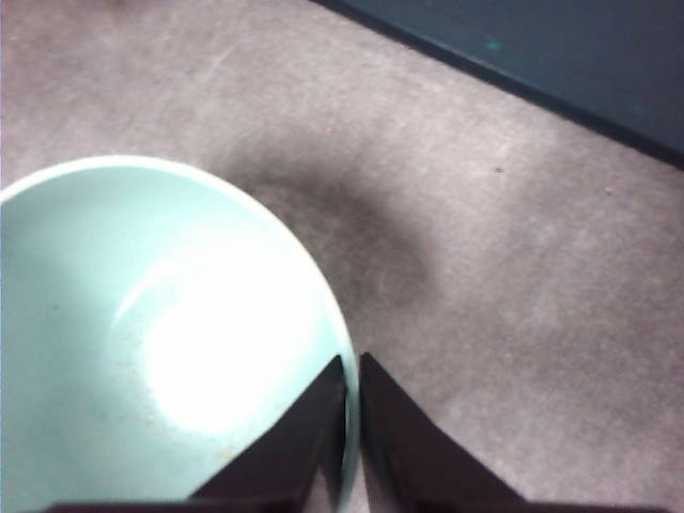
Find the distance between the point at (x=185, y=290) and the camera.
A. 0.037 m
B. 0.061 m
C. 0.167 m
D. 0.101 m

C

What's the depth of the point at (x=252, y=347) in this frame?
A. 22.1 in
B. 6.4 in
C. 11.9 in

B

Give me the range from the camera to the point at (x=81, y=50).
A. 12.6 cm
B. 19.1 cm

B

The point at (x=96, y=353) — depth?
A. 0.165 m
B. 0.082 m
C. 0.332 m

A

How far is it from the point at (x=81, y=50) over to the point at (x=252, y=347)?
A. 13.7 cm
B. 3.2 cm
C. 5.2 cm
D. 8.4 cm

A

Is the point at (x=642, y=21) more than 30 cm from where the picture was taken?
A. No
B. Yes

A

